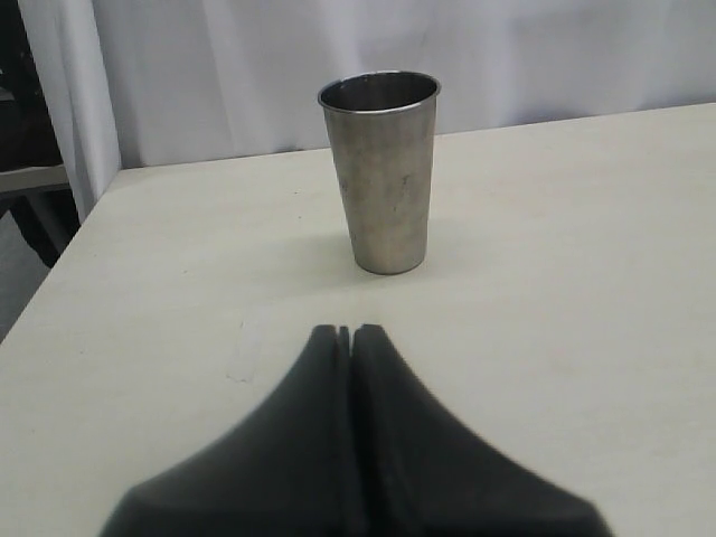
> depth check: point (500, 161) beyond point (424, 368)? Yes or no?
Yes.
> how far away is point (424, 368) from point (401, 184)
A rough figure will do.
0.13 meters.
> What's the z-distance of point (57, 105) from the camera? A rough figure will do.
0.62 meters.
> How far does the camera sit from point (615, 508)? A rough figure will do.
0.27 meters.
